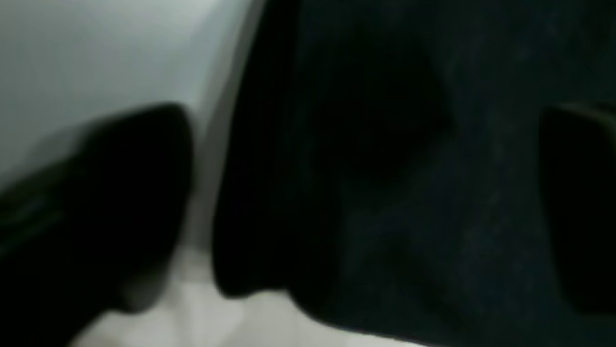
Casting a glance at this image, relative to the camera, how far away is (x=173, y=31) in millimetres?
120

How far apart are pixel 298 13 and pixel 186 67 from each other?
0.102 feet

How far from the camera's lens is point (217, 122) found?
0.11m

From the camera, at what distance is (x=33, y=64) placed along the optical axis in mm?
118

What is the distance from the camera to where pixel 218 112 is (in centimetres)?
11.5

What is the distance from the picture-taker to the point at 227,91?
0.378 feet

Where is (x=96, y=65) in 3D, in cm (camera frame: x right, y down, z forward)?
(-4.8, -2.5, 12.0)

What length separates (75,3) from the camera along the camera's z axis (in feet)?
0.38

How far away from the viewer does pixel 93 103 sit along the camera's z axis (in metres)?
0.12

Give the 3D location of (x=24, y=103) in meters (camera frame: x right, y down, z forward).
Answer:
(-0.063, -0.016, 0.120)

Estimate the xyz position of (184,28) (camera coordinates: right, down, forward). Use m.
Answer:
(-0.029, -0.035, 0.120)

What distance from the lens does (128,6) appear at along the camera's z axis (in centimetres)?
11.8

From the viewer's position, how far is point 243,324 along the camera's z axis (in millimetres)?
134

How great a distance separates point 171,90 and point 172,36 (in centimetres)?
1.3

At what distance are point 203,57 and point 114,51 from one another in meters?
0.02
